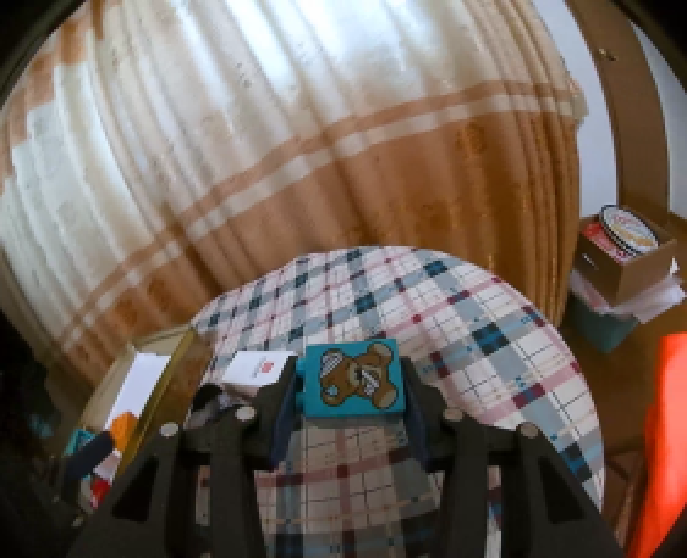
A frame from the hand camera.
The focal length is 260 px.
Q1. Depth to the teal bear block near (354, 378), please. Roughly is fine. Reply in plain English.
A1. Maybe 10 centimeters.

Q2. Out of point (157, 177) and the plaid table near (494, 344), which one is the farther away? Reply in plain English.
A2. The farther one is point (157, 177).

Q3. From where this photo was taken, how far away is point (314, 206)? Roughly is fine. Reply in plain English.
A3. Approximately 41 centimeters.

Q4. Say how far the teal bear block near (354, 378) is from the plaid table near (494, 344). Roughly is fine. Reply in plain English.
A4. I get 12 centimeters.

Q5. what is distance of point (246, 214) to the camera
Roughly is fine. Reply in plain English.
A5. Around 43 centimeters.

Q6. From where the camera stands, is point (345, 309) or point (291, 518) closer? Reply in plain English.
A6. The nearer one is point (291, 518).

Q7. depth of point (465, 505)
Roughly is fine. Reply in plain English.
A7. I'd estimate 4 centimeters.

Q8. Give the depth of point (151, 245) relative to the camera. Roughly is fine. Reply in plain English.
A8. Its depth is about 50 centimeters.

